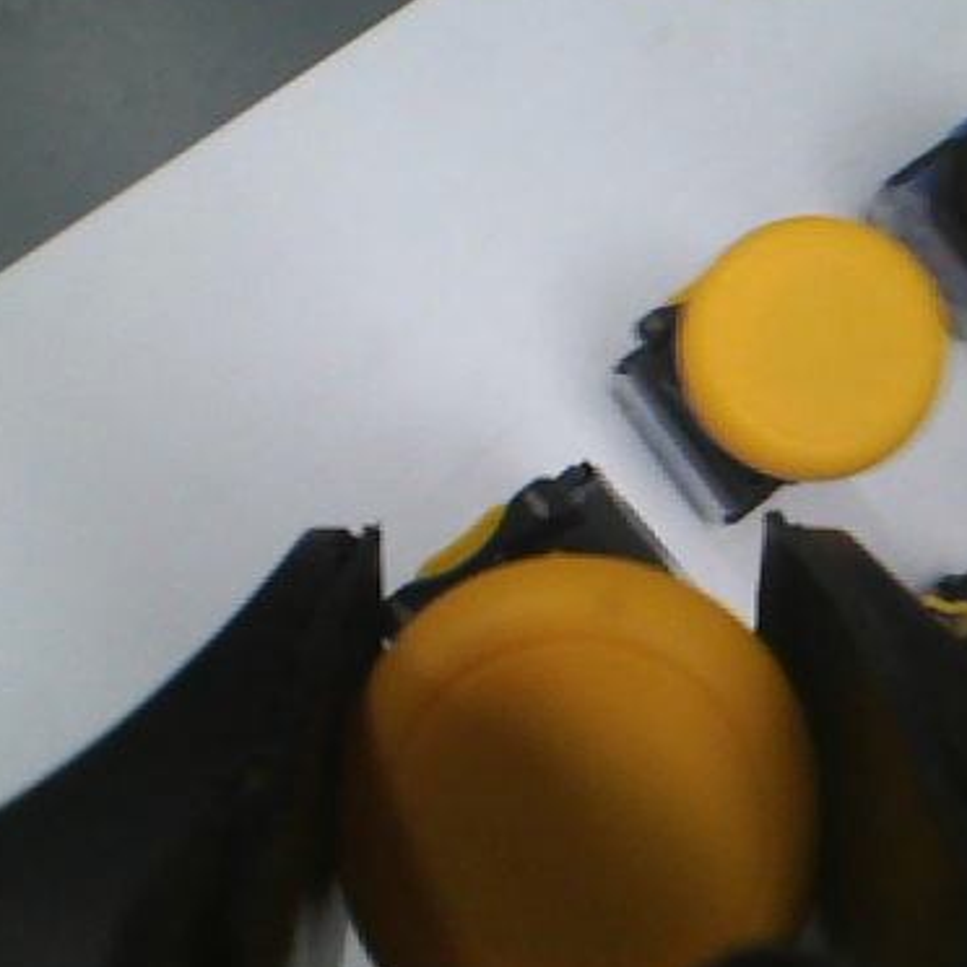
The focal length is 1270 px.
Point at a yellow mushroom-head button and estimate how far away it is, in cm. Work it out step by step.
Pixel: (578, 783)
Edges: (354, 778), (812, 778)
Span in the image = 812 - 354 = 458 px
True span ≈ 3.7 cm
Depth = focal length × true span / span in the image = 1270 × 3.7 / 458 = 10.3 cm
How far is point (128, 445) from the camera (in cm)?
24.3
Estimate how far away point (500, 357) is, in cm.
25.2
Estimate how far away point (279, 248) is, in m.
0.252
